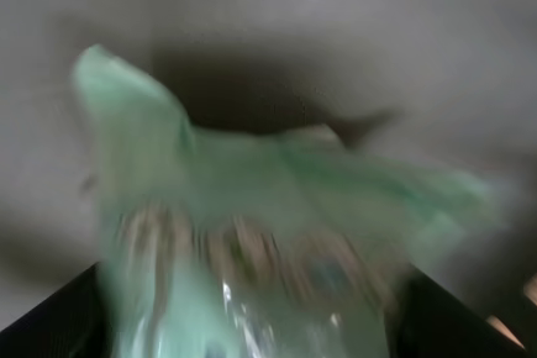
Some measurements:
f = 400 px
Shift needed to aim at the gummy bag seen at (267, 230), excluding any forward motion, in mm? 5 to the right and 14 up
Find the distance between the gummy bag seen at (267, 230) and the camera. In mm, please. 91
